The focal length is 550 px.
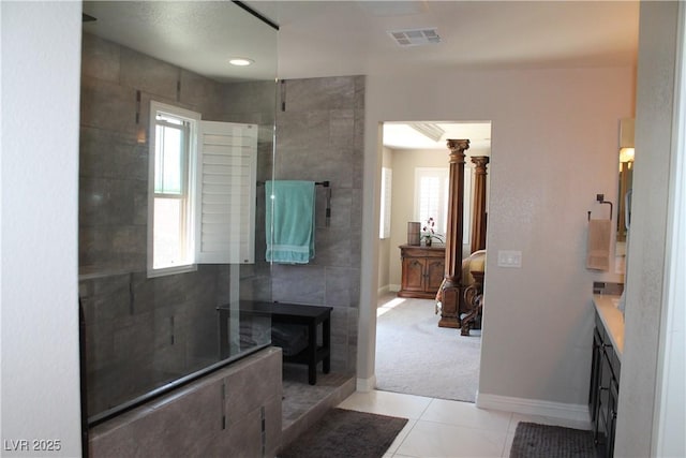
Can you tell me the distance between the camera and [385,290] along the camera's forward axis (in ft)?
29.8

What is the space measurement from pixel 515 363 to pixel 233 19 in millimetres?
2948

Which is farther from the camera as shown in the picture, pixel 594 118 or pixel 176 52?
pixel 594 118

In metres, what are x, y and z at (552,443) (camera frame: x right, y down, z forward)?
(1.29, 1.32, 3.38)

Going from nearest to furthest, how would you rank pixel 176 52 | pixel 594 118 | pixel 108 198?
pixel 108 198 → pixel 176 52 → pixel 594 118

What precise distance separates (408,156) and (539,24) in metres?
6.43

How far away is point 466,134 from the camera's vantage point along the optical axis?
23.8ft

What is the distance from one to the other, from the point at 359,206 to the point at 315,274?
2.14 ft

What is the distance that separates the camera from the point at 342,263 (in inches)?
169

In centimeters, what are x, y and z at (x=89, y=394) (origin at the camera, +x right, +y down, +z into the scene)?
(-85, 55, 184)

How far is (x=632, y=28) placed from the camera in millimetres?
2859

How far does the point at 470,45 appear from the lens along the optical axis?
328 cm

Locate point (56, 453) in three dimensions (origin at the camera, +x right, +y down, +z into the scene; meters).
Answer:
(-0.75, 0.59, 1.44)

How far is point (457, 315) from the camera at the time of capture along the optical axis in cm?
671

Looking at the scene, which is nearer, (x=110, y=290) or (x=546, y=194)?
(x=110, y=290)

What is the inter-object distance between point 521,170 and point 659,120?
2.49 meters

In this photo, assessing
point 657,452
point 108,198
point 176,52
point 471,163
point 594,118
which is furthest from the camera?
point 471,163

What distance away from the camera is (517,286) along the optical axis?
3.93 m

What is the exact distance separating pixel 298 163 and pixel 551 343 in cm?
232

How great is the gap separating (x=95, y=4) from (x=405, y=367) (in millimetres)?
3889

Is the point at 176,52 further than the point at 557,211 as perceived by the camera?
No

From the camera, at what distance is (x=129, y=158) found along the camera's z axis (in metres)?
2.50

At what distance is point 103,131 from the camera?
2.23 m
